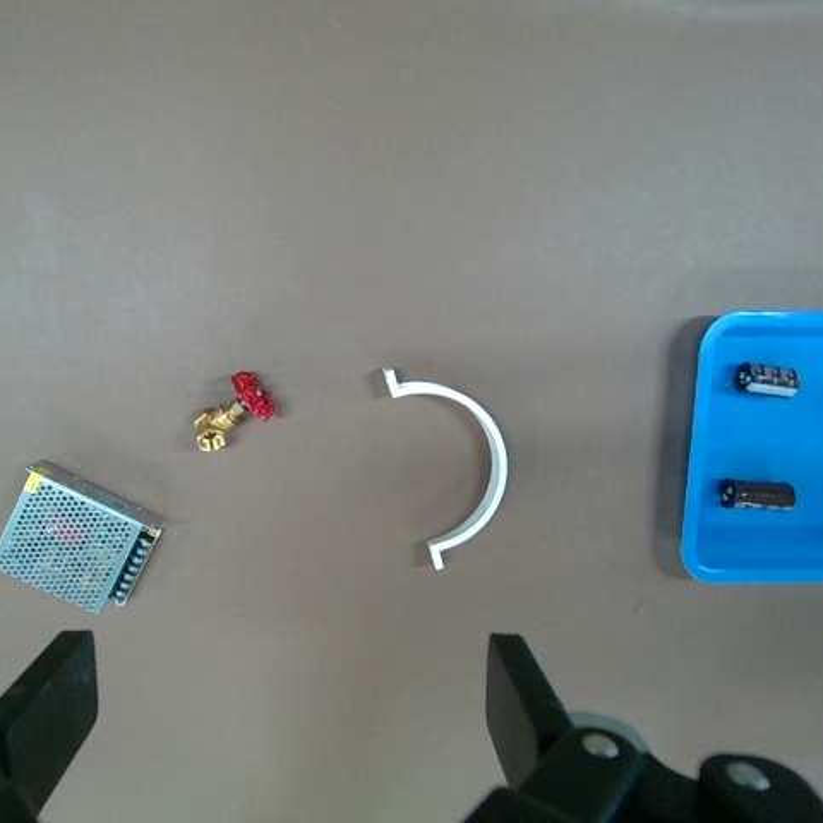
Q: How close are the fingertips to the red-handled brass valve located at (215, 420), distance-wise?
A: 44.7 cm.
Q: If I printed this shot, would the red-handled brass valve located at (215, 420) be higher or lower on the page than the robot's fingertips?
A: Higher.
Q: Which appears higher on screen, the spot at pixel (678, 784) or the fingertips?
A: The fingertips.
